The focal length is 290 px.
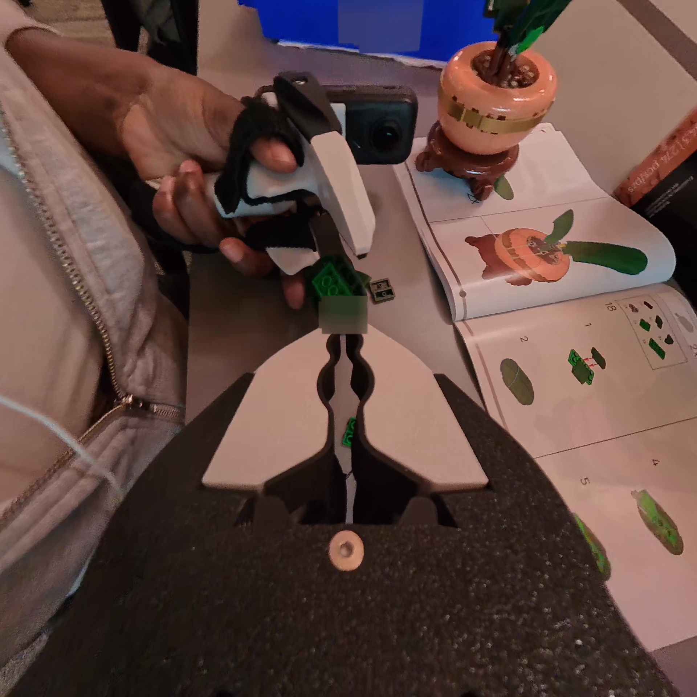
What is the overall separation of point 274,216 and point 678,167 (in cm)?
30.3

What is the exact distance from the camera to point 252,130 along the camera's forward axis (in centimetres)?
12.7

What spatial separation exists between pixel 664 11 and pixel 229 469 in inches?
29.39

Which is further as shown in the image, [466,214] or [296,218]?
[466,214]

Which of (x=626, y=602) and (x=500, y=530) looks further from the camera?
(x=626, y=602)

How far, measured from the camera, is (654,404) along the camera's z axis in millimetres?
195

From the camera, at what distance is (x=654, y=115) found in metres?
0.312

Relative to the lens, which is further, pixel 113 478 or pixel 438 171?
pixel 438 171

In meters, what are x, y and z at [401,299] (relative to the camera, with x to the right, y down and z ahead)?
(0.040, -0.037, 0.220)

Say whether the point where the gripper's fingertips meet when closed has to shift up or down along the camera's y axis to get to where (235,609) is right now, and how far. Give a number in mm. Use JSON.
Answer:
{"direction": "down", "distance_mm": 49}

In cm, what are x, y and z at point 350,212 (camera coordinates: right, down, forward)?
(0.1, -5.4, 11.5)

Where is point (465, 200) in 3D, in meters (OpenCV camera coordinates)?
(0.103, -0.130, 0.257)

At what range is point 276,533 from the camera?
5.1 cm

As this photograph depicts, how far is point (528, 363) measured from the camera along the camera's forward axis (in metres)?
0.201

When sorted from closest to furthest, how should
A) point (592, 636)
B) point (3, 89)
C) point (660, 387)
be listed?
point (592, 636) < point (3, 89) < point (660, 387)

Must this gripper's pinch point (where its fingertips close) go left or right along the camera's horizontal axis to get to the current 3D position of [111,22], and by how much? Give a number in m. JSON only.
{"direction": "left", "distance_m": 0.540}

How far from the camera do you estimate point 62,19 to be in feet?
5.209

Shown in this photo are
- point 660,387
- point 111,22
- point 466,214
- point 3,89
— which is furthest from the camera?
point 111,22

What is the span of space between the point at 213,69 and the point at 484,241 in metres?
0.343

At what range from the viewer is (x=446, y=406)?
0.272 ft

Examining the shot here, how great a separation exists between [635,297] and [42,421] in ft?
1.212

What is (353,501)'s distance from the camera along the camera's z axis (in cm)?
16.9

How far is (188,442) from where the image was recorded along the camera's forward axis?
0.072 m

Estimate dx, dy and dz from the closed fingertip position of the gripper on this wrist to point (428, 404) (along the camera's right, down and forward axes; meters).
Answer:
(0.024, 0.026, -0.060)

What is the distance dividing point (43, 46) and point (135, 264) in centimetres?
13.9

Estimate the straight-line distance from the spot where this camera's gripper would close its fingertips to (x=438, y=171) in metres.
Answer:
0.215

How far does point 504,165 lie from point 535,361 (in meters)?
0.165
